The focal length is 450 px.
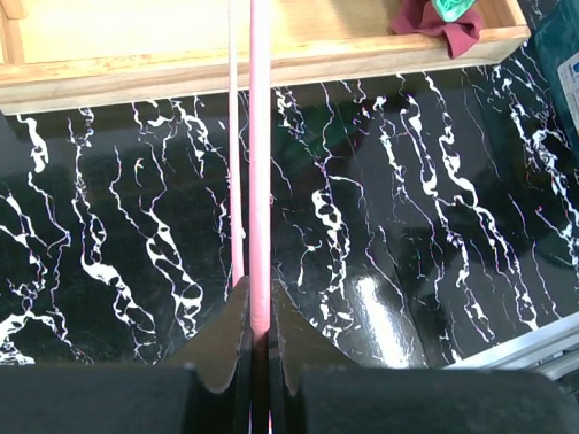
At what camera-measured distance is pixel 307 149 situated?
1.520 feet

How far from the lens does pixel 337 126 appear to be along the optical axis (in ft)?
1.582

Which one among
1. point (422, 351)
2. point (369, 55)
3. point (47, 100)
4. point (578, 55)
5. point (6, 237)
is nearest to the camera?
point (6, 237)

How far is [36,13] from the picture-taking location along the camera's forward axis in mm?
414

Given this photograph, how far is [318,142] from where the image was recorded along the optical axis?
470 millimetres

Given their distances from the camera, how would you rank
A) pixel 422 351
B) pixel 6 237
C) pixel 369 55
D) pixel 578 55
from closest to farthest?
pixel 6 237
pixel 422 351
pixel 369 55
pixel 578 55

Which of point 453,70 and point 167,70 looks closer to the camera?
point 167,70

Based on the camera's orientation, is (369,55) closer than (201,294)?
No

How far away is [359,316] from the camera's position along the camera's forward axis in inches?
16.79

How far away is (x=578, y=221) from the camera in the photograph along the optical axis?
545mm

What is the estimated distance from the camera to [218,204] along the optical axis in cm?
41.8

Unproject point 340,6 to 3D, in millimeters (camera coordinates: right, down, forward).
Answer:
(59, -244, 526)

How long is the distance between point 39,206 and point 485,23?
54.4 centimetres

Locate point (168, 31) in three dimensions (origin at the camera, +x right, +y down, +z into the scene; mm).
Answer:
(-122, -187, 449)

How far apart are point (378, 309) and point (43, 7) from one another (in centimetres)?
43.1

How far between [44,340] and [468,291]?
402 mm

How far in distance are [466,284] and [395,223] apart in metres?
0.099

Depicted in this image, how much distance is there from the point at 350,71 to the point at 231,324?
1.426 feet

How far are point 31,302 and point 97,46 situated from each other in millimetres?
244

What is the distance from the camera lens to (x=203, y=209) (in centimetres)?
41.2

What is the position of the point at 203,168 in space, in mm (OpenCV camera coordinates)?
(-82, -46, 424)

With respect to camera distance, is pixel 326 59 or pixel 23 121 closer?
pixel 23 121

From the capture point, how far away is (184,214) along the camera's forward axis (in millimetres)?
405
